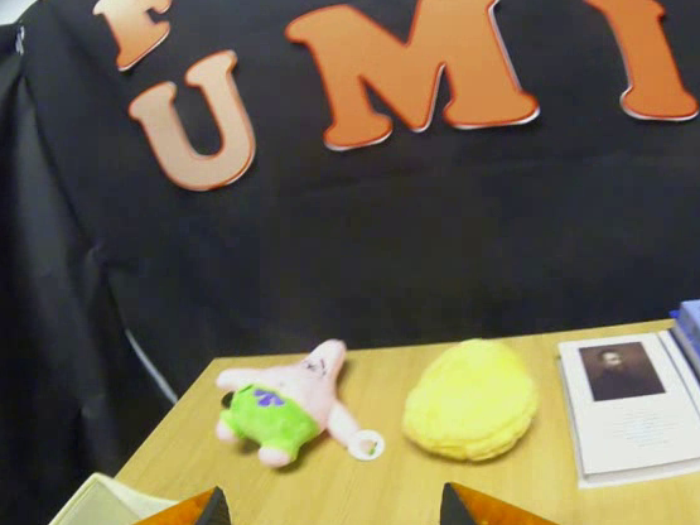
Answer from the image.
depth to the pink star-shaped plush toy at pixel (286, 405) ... 20.0 inches
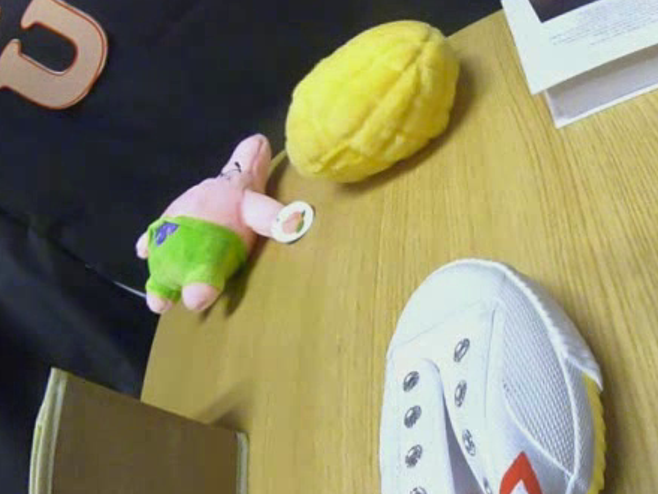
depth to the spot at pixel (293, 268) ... 18.3 inches
